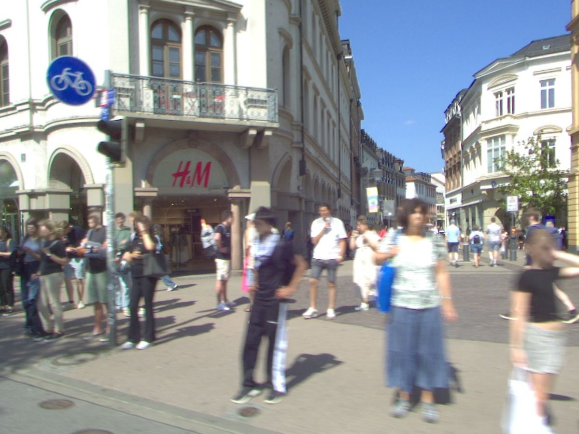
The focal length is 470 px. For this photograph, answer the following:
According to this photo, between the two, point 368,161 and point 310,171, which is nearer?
point 310,171

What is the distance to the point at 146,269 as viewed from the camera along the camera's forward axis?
6053mm

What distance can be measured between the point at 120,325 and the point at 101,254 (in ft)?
4.52

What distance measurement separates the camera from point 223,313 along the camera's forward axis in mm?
8433

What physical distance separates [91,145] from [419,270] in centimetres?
1224

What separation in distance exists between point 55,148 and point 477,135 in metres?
36.8

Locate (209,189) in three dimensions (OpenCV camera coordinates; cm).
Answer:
(-288, -93, 1728)

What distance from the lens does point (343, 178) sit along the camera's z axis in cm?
3655

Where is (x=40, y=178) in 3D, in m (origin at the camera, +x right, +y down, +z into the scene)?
(-7.71, -1.13, 14.85)

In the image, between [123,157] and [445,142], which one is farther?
[445,142]

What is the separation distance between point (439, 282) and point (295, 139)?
49.3ft

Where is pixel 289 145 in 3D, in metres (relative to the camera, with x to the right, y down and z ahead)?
(-0.01, -2.42, 16.80)

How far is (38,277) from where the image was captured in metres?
6.80

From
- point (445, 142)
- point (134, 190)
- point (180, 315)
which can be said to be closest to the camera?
point (180, 315)

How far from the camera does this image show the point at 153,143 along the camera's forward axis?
13938 millimetres

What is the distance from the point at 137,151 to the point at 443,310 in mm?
11776

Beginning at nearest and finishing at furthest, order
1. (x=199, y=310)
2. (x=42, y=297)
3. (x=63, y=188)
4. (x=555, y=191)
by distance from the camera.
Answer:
(x=42, y=297)
(x=199, y=310)
(x=63, y=188)
(x=555, y=191)

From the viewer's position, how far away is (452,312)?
3.63 m

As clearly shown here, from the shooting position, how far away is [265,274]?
168 inches

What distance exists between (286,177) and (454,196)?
39165mm

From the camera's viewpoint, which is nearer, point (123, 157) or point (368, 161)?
point (123, 157)

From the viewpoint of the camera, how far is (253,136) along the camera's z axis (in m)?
14.1

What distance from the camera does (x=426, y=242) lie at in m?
3.79
